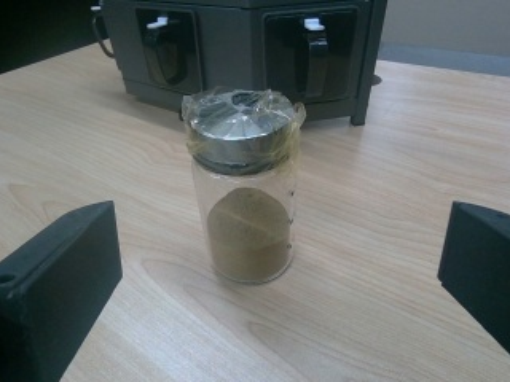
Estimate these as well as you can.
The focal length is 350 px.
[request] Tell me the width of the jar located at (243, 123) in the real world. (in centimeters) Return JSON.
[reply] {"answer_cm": 6.0}
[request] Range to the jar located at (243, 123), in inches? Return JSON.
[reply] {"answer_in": 7.1}
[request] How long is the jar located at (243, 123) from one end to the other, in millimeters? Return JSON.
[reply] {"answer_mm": 123}
